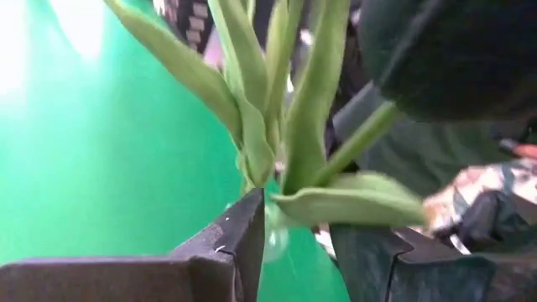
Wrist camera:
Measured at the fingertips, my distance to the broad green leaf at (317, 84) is 46 mm.
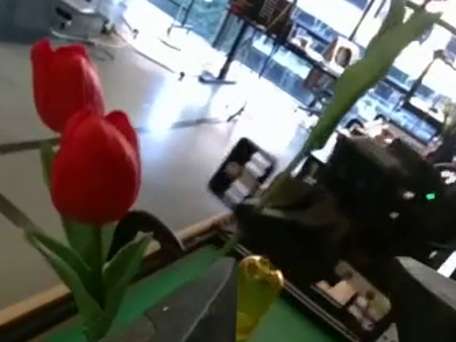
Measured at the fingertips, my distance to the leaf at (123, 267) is 143 mm.
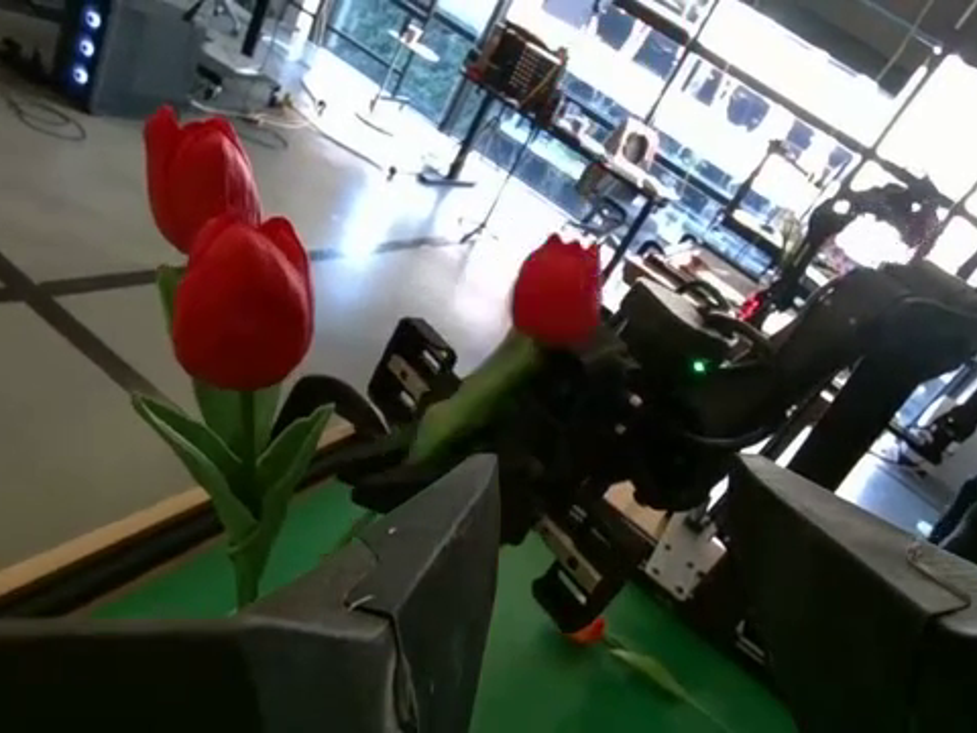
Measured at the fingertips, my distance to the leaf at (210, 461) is 155 mm.
